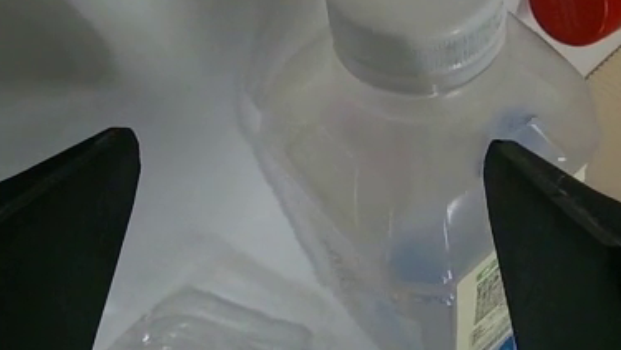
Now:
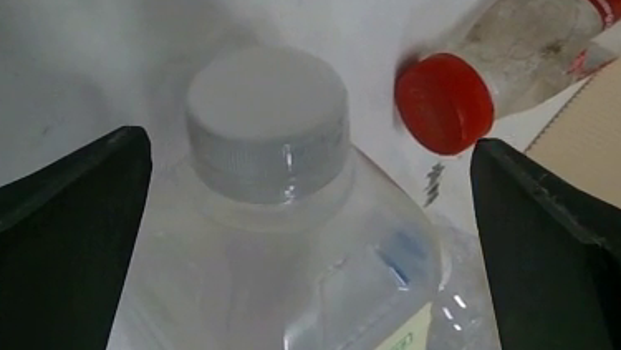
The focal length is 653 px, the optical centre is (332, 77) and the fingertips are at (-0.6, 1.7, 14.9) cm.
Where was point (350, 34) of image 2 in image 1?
out of view
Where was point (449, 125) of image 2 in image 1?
[589, 14]
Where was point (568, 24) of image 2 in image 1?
out of view
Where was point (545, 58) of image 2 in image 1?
out of view
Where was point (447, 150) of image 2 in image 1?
[578, 40]
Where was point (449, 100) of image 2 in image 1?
out of view
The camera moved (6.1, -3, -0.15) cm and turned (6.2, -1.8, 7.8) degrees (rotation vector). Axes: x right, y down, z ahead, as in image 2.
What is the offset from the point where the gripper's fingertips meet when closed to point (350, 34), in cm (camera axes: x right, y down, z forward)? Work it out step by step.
Same point in image 1: out of view, so can't triangulate
Depth ≈ 23.8 cm
Right of the camera = (x - centre x) × depth / focal length = (350 - 332) × 23.8 / 653 = 0.7 cm
Down from the camera = (y - centre y) × depth / focal length = (34 - 77) × 23.8 / 653 = -1.6 cm
From the fingertips = (right, down, depth) - fingertips = (0.7, -1.6, 23.8) - (-0.6, 1.7, 14.9) = (1.3, -3.3, 8.9) cm
Between the fingers? no
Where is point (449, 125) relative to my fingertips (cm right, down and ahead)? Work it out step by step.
Same point in image 1: (589, 14)
Lens distortion: small
Corrected for the turn = (589, 14) rotated by (-6.2, 1.8, -7.8) degrees = (605, 48)
Shift in x = 605 - 449 = 156 px
Pixels from centre = 605 - 332 = 273 px
Depth = (focal length × move right - pixels from centre × move ahead) / shift = (653 × 6.1 - 273 × (-0.15)) / 156 = (3983.3 - (-40.95)) / 156 = 4024.25 / 156 = 25.8 cm
Right of the camera = (x - centre x) × depth / focal length = (449 - 332) × 25.8 / 653 = 4.6 cm
Down from the camera = (y - centre y) × depth / focal length = (125 - 77) × 25.8 / 653 = 1.9 cm
From the fingertips = (right, down, depth) - fingertips = (4.6, 1.9, 25.8) - (-0.6, 1.7, 14.9) = (5.2, 0.2, 10.9) cm
Between the fingers? no
